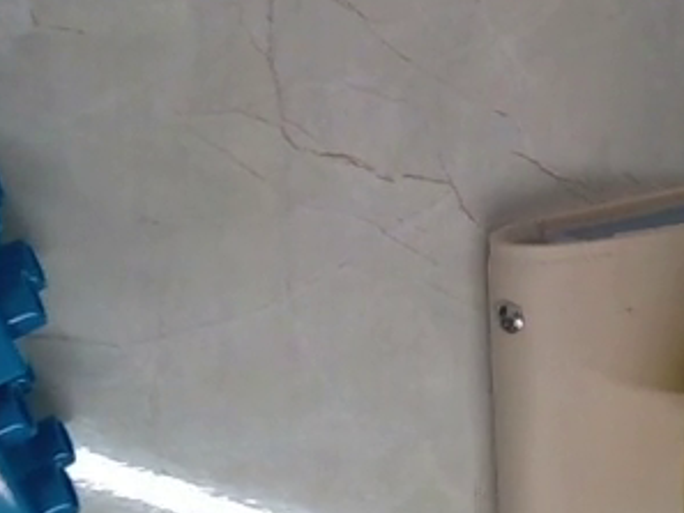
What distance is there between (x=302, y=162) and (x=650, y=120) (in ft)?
0.256

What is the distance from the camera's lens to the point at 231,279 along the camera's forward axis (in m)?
0.174

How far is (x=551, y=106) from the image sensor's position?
0.183 m

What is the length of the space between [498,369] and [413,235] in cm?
3.4

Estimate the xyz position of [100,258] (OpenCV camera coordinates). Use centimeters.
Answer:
(-4.3, 0.0, 16.5)

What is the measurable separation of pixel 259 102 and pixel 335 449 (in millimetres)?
75

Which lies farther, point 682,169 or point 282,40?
point 682,169

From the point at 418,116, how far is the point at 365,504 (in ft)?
0.278

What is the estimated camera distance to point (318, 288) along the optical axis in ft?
0.591

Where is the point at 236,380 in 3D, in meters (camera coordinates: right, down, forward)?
(-0.020, 0.024, 0.181)

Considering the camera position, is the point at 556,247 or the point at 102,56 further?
the point at 556,247

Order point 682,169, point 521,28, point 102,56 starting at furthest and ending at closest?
point 682,169 → point 521,28 → point 102,56

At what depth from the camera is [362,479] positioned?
197 millimetres

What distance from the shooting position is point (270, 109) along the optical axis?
0.166 m

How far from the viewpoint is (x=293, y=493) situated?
0.193m

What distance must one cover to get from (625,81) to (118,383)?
0.390 feet

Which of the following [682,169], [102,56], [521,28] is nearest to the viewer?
[102,56]

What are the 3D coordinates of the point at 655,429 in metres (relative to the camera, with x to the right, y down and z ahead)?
(0.069, 0.038, 0.196)

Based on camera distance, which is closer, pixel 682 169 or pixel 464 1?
pixel 464 1

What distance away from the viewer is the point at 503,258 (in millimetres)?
181

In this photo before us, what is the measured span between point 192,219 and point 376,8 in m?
0.052

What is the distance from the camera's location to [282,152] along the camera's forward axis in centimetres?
16.9

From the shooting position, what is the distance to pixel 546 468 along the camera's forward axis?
0.193m
